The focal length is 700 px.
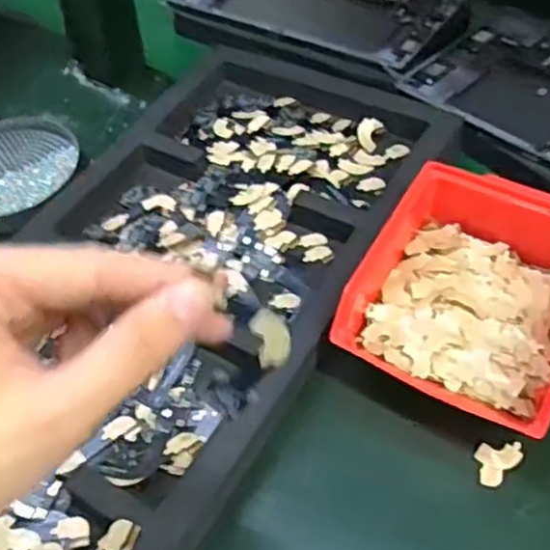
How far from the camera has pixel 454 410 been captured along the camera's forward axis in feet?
1.302

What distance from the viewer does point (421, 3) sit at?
2.144 ft

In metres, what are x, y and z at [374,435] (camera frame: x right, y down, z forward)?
(0.056, 0.091, 0.399)

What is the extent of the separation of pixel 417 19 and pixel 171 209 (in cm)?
30.8

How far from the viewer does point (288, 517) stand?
37.9cm

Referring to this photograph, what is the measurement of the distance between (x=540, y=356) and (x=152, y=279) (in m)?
0.253

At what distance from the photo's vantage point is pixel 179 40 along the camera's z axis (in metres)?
0.679

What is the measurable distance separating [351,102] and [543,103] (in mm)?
146

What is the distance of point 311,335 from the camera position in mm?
402

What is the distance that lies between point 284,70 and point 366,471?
13.53 inches

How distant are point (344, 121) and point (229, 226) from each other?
138mm

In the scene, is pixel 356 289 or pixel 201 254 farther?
pixel 201 254

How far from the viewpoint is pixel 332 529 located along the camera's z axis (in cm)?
37.6

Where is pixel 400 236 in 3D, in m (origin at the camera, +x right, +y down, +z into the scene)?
(0.078, -0.024, 0.435)

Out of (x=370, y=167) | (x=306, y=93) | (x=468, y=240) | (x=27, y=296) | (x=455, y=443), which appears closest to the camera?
(x=27, y=296)

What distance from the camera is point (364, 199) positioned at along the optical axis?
49.2 centimetres

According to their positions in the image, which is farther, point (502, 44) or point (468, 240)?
point (502, 44)

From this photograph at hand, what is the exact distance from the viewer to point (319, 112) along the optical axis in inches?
21.79

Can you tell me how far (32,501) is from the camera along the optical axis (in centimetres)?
36.1

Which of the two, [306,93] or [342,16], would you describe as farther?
[342,16]

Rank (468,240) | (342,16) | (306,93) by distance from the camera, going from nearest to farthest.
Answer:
(468,240), (306,93), (342,16)

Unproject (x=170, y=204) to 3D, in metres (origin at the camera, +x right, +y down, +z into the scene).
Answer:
(-0.075, -0.051, 0.496)

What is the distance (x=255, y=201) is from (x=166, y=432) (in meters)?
0.177
